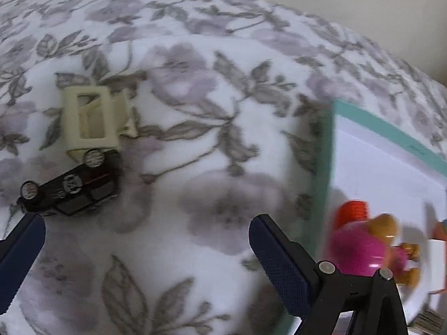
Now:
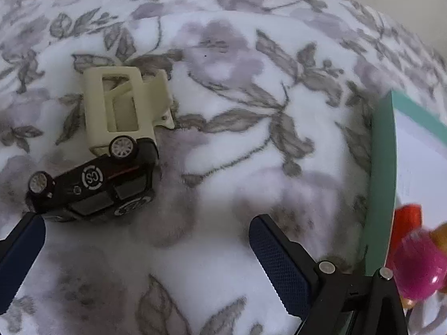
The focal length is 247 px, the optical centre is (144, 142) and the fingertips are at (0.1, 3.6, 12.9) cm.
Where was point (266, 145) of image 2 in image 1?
[213, 150]
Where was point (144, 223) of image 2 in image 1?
[109, 213]
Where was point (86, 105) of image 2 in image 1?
[65, 118]
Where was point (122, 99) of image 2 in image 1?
[93, 112]
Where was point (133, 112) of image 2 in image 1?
[101, 123]
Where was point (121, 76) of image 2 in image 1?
[94, 94]
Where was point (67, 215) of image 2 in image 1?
[52, 212]
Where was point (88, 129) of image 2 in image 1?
[65, 137]
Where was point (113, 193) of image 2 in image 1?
[89, 195]
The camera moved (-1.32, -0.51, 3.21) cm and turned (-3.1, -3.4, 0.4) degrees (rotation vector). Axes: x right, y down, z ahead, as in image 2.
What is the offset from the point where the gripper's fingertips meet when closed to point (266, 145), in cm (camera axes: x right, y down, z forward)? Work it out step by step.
Same point in image 1: (213, 150)
Lens distortion: too large to triangulate
Depth by eye ≈ 13.2 cm
Right of the camera ≈ 7.1 cm
Down from the camera ≈ 0.2 cm
Offset = (right, down, depth) − fingertips = (7.1, 0.2, 13.2) − (0.1, 3.6, 12.9) = (7.0, -3.4, 0.3) cm
Is that point where the fingertips would close? no
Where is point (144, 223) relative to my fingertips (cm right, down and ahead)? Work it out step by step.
Same point in image 1: (109, 213)
Lens distortion: small
Corrected for the turn = (109, 213) rotated by (3.1, 3.4, -0.4) degrees = (125, 199)
Disparity in y = 199 − 223 = -24 px
Pixels from centre = 199 − 142 = 57 px
Depth = (focal length × move down − pixels from centre × move ahead) / disparity = (247 × (-0.51) − 57 × 3.21) / (-24) = (-125.97 − 182.97) / (-24) = -308.94 / (-24) = 12.9 cm
Right of the camera ≈ 0.0 cm
Down from the camera ≈ 4.4 cm
Offset = (right, down, depth) − fingertips = (0.0, 4.4, 12.9) − (0.1, 3.6, 12.9) = (-0.1, 0.8, 0.0) cm
Is that point where the fingertips would close? yes
